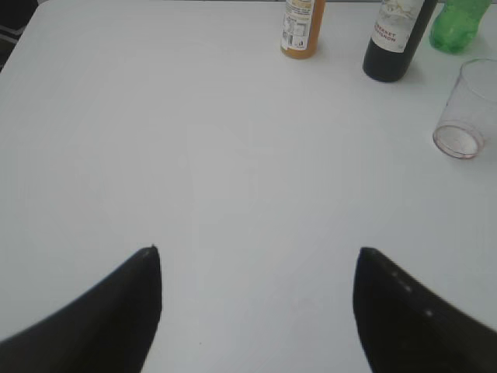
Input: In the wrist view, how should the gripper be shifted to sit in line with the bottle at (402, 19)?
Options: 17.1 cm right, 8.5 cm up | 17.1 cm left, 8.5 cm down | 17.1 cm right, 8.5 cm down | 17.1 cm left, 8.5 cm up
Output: 17.1 cm right, 8.5 cm up
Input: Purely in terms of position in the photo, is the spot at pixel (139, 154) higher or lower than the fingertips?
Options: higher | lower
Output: higher
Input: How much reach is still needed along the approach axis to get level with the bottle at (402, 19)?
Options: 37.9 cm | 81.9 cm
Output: 37.9 cm
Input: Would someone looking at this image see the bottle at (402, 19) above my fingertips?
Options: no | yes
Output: yes
